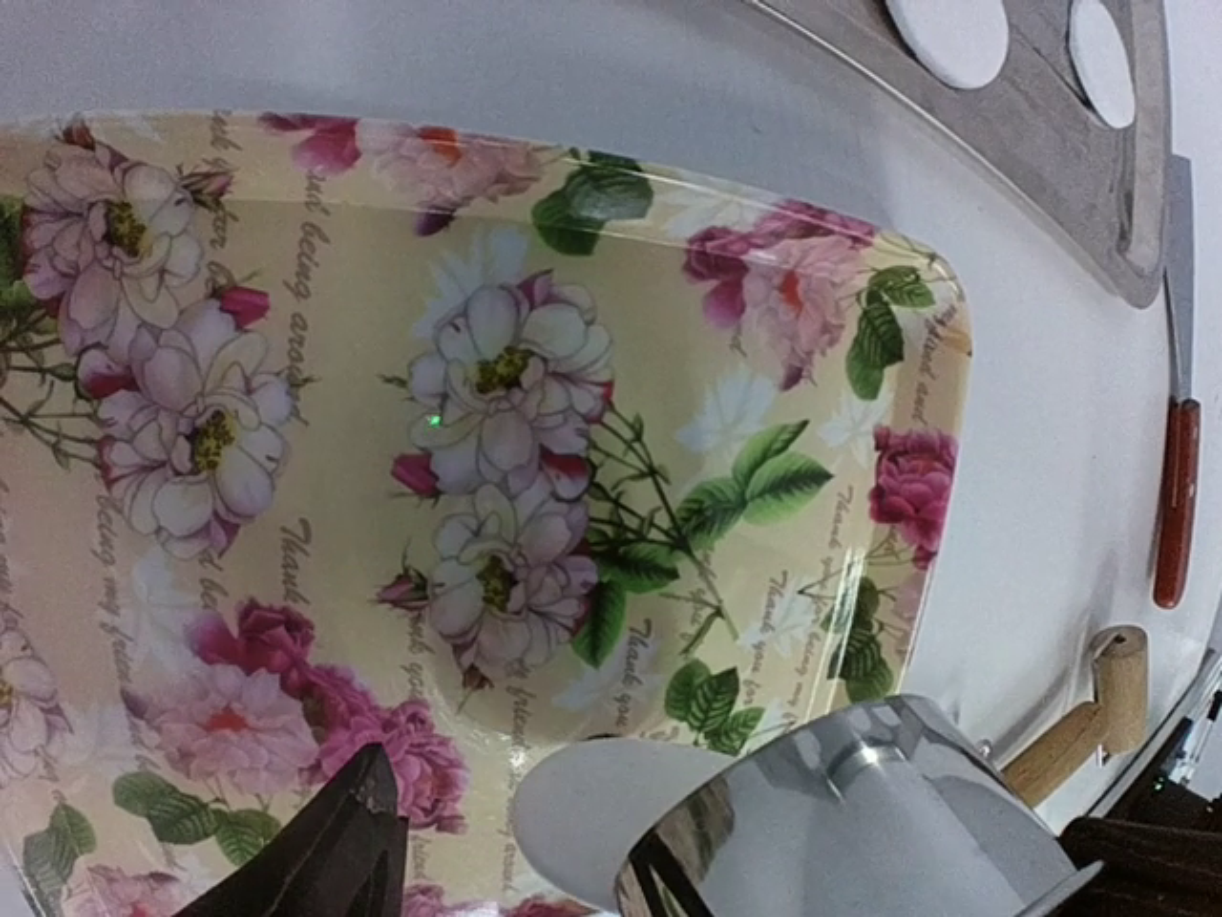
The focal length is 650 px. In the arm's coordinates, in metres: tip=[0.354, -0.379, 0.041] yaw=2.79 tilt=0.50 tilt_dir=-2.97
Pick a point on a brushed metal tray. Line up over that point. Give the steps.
Brushed metal tray: at (1032, 134)
Where the gripper would land: (596, 777)
Error right in the image ≈ 0.165 m
Error up in the image ≈ 0.135 m
Image right, in the arm's axes = (cos(yaw), sin(yaw)) = (cos(2.79), sin(2.79)) = (-0.939, 0.344)
Image up, in the arm's axes = (-sin(yaw), cos(yaw)) = (-0.344, -0.939)
Move = error right · image right + error up · image up = 0.165 · (-0.939, 0.344) + 0.135 · (-0.344, -0.939) = (-0.201, -0.070) m
Target = tip + move = (0.354, -0.379) + (-0.201, -0.070) = (0.153, -0.449) m
Distance to move = √((-0.201)² + (-0.070)²) = 0.213 m
Already lined up (within 0.02 m)? 0.213 ≥ 0.02, so no
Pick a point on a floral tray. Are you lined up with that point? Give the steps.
Floral tray: at (573, 383)
Where the gripper would land: (596, 777)
Error right in the image ≈ 0.011 m (as if seen from straight overhead; perspective puts the point's pixel left of the landing spot)
Error up in the image ≈ 0.058 m
Image right, in the arm's axes = (cos(yaw), sin(yaw)) = (cos(2.79), sin(2.79)) = (-0.939, 0.344)
Image up, in the arm's axes = (-sin(yaw), cos(yaw)) = (-0.344, -0.939)
Move = error right · image right + error up · image up = 0.011 · (-0.939, 0.344) + 0.058 · (-0.344, -0.939) = (-0.030, -0.051) m
Target = tip + move = (0.354, -0.379) + (-0.030, -0.051) = (0.324, -0.430) m
Distance to move = √((-0.030)² + (-0.051)²) = 0.059 m
Lined up (within 0.02 m)? 0.059 ≥ 0.02, so no
